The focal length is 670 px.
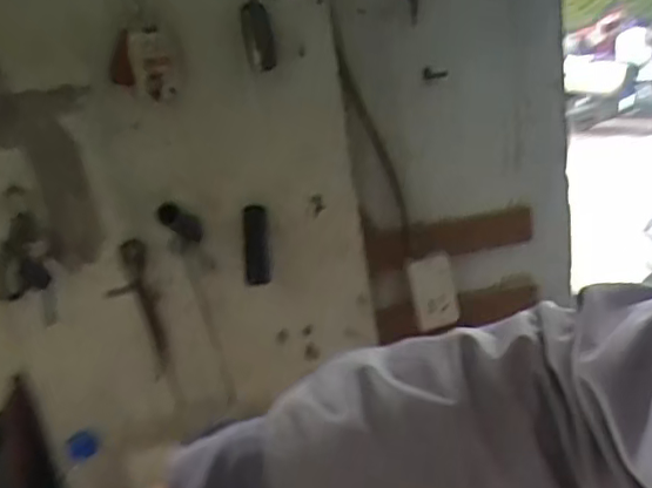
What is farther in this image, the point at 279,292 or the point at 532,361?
the point at 279,292

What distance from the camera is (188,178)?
0.71 metres

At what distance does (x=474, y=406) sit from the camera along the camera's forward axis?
13.34 inches

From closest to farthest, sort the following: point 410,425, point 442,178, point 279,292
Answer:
point 410,425
point 279,292
point 442,178

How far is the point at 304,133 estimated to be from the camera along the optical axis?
2.317 ft

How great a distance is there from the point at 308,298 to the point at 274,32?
0.29m

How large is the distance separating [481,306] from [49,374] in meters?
0.54

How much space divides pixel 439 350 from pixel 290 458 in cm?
10.0

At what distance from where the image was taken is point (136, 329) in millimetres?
731

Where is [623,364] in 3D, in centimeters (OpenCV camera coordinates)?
(13.8, 5.6, 30.6)

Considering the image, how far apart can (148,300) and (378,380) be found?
17.11 inches

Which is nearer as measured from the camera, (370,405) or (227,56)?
(370,405)

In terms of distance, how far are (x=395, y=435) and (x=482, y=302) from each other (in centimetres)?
59.9

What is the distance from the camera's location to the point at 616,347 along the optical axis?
31.2 cm

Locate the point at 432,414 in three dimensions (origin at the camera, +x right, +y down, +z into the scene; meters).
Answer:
(0.054, 0.086, 0.334)

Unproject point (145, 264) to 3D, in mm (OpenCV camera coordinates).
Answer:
(-190, 22, 716)

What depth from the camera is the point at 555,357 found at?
33.7 cm

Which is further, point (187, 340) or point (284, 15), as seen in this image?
point (187, 340)

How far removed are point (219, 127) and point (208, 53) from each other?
83 millimetres

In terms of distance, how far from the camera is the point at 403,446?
330 mm

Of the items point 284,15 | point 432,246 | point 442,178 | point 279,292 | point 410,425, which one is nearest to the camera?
point 410,425

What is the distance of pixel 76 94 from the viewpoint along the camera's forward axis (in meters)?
0.65

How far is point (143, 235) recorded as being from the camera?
0.70 metres
